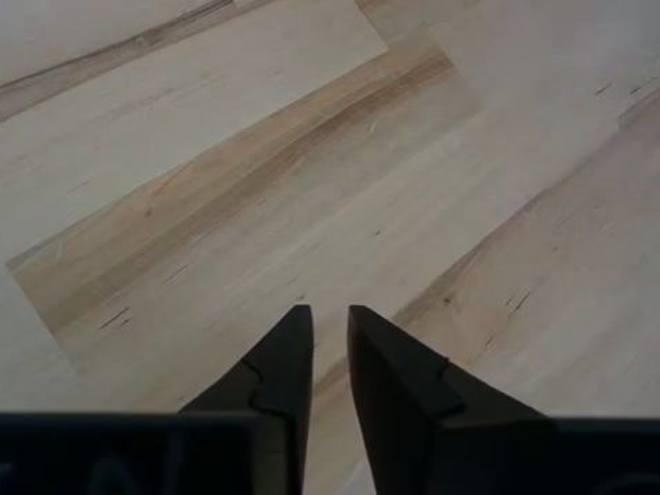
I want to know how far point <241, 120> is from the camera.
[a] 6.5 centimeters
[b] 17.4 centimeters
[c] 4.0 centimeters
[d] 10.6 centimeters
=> [b]
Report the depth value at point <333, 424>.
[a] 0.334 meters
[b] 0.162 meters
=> [b]
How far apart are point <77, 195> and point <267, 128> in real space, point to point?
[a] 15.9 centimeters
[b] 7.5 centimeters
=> [b]
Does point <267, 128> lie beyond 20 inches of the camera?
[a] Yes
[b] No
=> [b]
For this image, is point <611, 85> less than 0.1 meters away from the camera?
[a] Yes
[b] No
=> [b]
